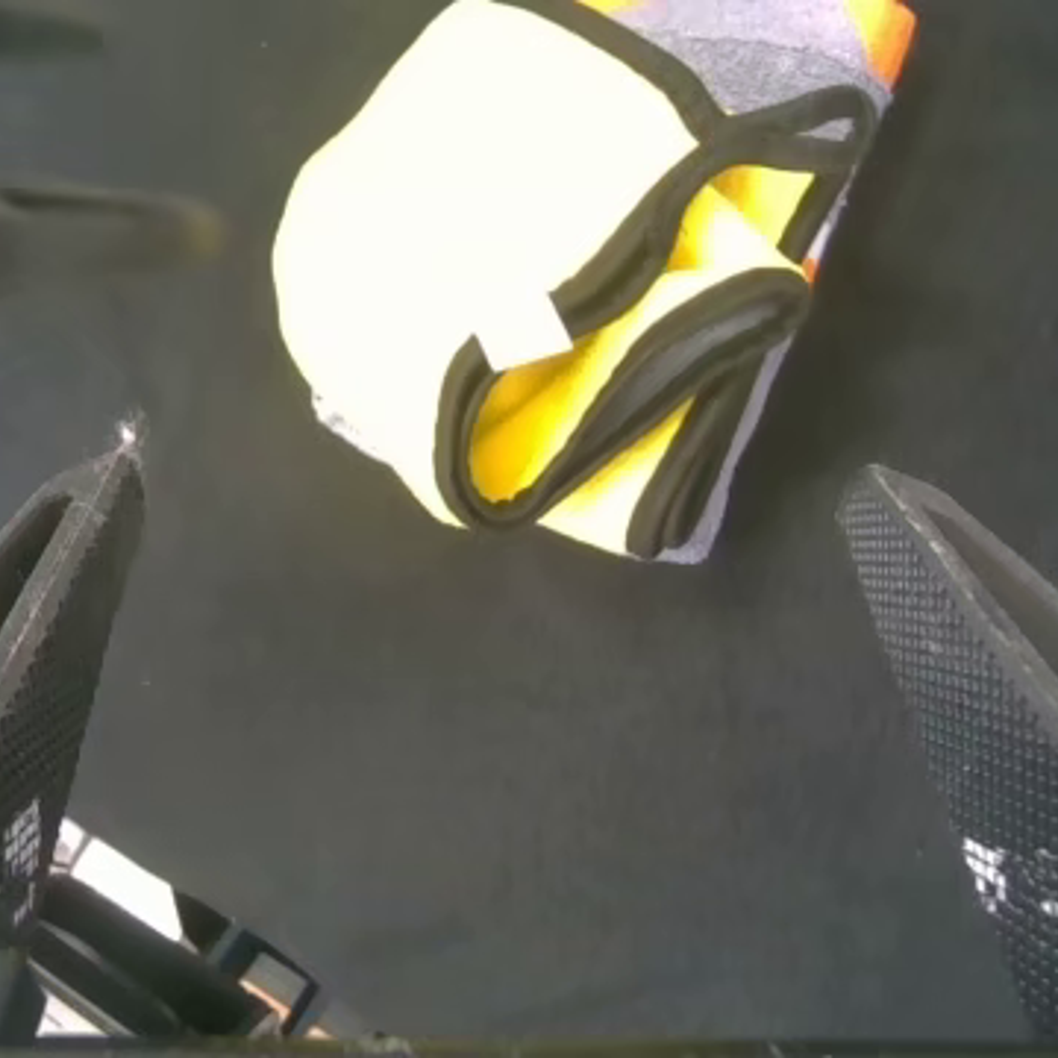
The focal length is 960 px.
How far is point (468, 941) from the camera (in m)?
0.411
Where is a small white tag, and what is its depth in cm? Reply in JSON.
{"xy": [521, 327], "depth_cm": 27.5}
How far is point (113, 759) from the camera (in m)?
0.467
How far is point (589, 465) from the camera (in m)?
0.295
